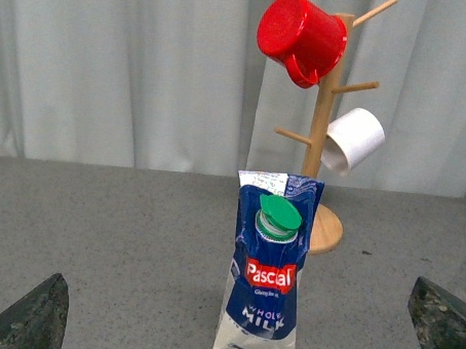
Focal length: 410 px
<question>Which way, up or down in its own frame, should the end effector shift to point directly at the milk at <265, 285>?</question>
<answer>Down.</answer>
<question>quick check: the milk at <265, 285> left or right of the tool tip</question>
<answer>Right.</answer>
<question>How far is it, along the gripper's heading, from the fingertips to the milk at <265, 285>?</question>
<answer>0.141 metres.</answer>
